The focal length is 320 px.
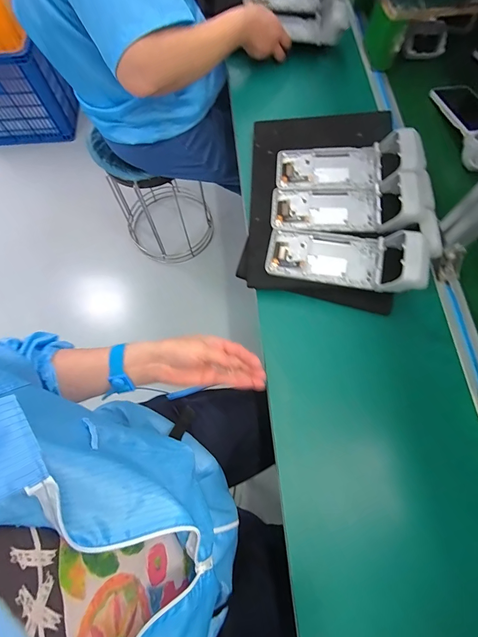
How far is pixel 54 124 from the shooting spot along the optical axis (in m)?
1.39

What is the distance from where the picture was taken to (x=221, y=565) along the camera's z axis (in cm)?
46.2

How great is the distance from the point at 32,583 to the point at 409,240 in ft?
1.69

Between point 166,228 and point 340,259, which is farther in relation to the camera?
point 166,228

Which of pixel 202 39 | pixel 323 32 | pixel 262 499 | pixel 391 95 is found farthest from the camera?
pixel 262 499

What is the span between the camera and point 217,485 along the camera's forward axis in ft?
1.68

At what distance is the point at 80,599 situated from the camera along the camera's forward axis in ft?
0.79

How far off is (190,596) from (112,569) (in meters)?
0.08

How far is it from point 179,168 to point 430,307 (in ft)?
2.27

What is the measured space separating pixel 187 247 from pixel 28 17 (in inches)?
31.64

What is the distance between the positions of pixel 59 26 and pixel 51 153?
1.07 meters

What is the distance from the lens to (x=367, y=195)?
507 mm

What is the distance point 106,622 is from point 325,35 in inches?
35.16

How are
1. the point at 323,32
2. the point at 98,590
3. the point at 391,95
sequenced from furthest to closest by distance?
the point at 391,95 > the point at 323,32 > the point at 98,590

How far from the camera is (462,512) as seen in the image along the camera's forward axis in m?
0.44

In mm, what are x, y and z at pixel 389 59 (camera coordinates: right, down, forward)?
(293, -505, 621)

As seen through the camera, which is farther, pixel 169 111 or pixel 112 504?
pixel 169 111

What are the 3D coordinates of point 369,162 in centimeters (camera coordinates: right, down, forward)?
(21.4, -25.7, 52.4)

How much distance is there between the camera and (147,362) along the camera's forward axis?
437 mm

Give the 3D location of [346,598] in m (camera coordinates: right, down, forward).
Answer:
(0.145, 0.377, 0.430)

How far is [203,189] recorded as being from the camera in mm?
1270

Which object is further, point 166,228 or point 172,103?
point 166,228

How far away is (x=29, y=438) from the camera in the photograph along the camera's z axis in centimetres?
22.8
